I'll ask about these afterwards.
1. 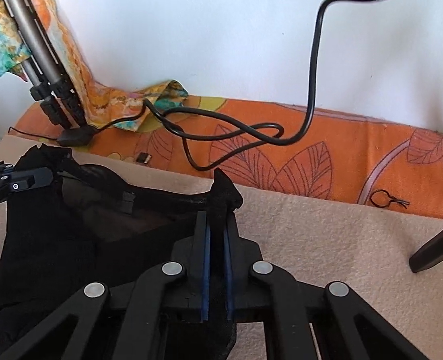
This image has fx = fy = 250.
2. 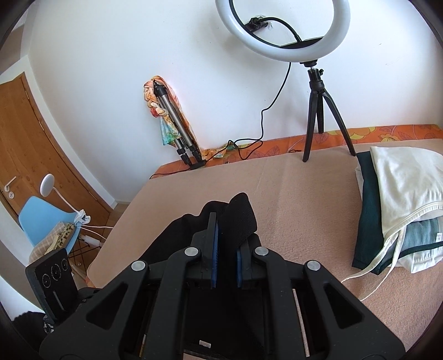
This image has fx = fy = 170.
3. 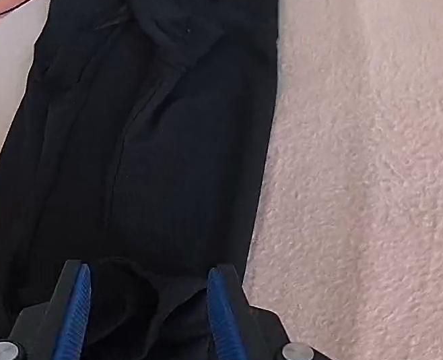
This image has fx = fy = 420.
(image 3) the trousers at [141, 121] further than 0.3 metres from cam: No.
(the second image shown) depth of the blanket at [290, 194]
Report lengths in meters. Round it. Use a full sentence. The blanket at [290, 194] has a depth from the camera of 0.32 metres.
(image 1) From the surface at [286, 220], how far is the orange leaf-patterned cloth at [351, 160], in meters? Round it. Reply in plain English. Straight-line distance, the surface at [286, 220] to the orange leaf-patterned cloth at [351, 160]: 0.07 metres.
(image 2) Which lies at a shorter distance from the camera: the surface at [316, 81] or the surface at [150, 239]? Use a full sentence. Comparing the surface at [316, 81] and the surface at [150, 239], the smaller distance from the camera belongs to the surface at [316, 81].
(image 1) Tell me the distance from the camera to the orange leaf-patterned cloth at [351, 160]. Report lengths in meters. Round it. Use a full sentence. The z-distance from the camera to the orange leaf-patterned cloth at [351, 160] is 0.17 metres.
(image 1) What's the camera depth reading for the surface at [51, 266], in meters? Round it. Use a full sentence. The distance from the camera to the surface at [51, 266] is 0.14 metres.
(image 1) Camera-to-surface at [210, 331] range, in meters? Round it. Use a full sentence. The range from the camera to the surface at [210, 331] is 0.11 metres.
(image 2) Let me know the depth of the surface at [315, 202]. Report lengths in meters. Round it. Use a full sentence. The camera sees the surface at [315, 202] at a depth of 0.28 metres.
